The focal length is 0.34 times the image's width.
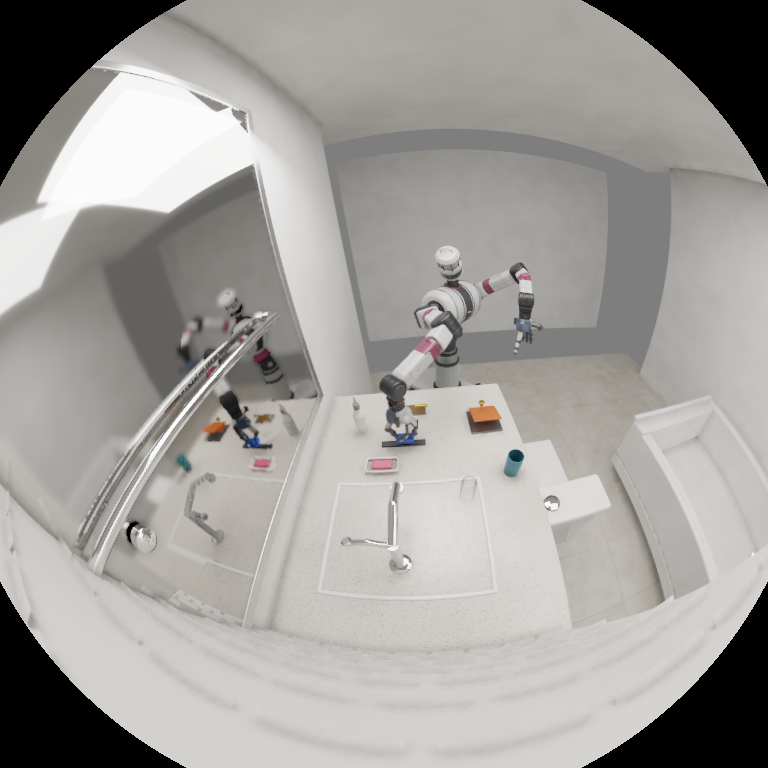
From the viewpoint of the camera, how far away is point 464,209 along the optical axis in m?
2.596

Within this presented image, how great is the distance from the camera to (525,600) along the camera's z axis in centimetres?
46.5

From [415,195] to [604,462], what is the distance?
3396 mm

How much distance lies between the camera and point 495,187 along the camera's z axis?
7.749 feet

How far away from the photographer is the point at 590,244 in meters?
2.534

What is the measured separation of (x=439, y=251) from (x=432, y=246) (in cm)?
212.6

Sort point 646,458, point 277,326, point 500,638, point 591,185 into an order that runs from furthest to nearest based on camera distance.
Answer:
point 591,185
point 646,458
point 277,326
point 500,638

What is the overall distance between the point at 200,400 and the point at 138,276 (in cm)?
25.8

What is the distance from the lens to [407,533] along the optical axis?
72.5 cm

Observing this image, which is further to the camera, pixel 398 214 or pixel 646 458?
pixel 398 214

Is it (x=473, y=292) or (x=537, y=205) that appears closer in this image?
(x=473, y=292)

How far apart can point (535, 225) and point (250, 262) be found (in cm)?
351.8

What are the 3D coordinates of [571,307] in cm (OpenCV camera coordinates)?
(287.8, -117.4, 315.5)

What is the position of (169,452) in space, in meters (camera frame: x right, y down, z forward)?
(-0.385, 0.123, 0.344)

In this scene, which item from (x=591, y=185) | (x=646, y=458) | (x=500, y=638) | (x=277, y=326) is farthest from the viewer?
(x=591, y=185)

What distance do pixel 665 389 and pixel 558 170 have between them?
3010 millimetres

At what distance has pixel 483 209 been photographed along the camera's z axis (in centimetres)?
256.2

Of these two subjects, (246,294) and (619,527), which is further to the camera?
(619,527)

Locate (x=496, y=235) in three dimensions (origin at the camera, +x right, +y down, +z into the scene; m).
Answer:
(1.439, -1.899, 2.740)

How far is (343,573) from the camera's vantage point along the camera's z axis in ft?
2.083

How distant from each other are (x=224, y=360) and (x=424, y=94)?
6.154ft

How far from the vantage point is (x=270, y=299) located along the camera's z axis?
746mm

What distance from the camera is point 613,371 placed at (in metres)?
2.339
